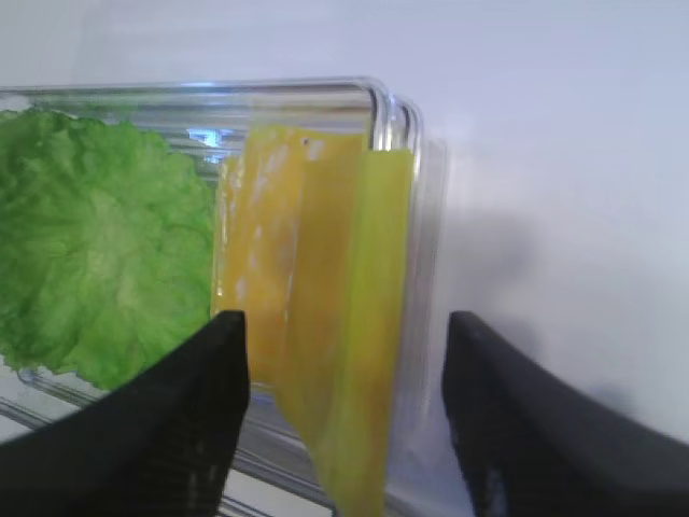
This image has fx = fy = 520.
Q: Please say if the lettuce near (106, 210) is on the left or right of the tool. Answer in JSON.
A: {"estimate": "left"}
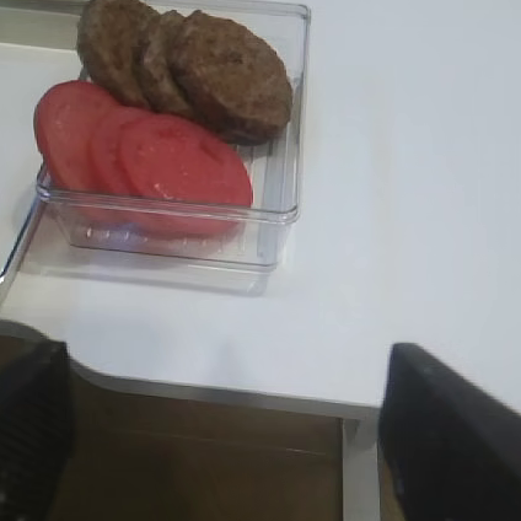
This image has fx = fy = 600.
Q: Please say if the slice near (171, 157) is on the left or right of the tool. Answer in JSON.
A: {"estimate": "left"}
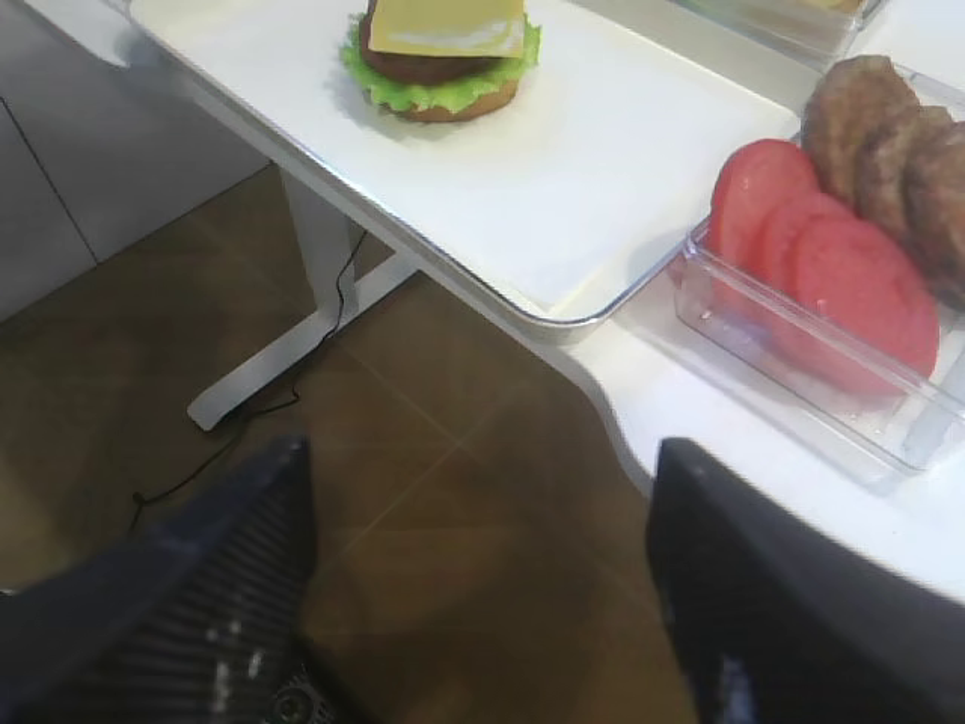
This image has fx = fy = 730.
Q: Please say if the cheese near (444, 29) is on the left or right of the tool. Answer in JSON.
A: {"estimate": "left"}
